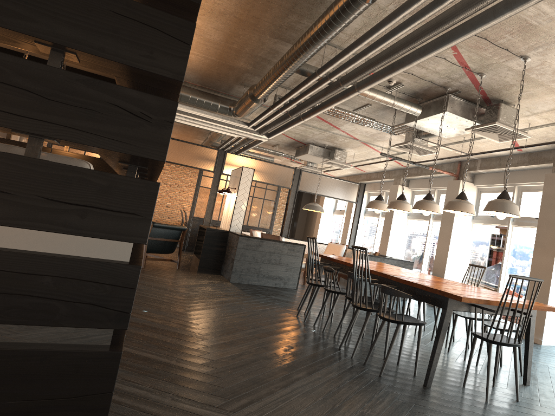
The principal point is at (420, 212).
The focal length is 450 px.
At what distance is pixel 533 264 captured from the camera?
23.8ft

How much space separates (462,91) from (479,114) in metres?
0.52

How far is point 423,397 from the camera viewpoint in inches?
135

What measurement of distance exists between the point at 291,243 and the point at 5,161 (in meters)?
6.48

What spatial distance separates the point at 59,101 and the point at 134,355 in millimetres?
2100

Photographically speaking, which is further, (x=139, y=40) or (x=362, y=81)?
(x=362, y=81)

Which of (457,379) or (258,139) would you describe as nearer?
(457,379)

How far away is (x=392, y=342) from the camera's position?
386 cm

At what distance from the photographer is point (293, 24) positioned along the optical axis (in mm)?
4509

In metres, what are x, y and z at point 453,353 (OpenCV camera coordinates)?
(0.39, 1.61, 5.13)

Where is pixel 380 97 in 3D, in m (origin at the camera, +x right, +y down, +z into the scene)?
(-0.51, -1.44, 5.61)

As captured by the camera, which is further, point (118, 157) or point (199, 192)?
point (199, 192)

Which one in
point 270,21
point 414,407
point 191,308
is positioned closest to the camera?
point 414,407

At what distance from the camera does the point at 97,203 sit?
6.40 ft

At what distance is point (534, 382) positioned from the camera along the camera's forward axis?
4456 millimetres

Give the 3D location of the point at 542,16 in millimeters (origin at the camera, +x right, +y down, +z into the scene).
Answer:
(970, -1571, 3610)

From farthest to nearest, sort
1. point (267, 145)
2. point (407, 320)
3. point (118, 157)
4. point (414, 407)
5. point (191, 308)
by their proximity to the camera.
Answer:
point (267, 145), point (191, 308), point (407, 320), point (414, 407), point (118, 157)

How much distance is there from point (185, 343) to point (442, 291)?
2.18 m

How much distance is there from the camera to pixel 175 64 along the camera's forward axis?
2094 millimetres

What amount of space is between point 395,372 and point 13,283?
110 inches

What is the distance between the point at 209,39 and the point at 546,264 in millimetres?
5544

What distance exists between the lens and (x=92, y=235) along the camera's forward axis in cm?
195

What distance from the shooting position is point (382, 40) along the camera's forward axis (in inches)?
146
